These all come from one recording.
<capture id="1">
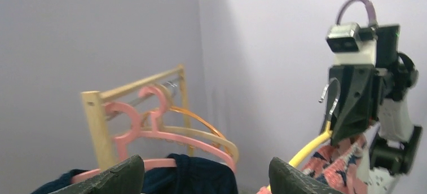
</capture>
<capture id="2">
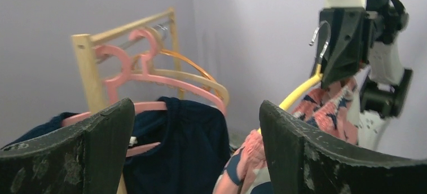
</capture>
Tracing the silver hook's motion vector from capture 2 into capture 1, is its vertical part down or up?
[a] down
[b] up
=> [a] down
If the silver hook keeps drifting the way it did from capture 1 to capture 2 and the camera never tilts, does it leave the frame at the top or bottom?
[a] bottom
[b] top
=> [b] top
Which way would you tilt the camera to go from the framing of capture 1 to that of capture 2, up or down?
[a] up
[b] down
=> [b] down
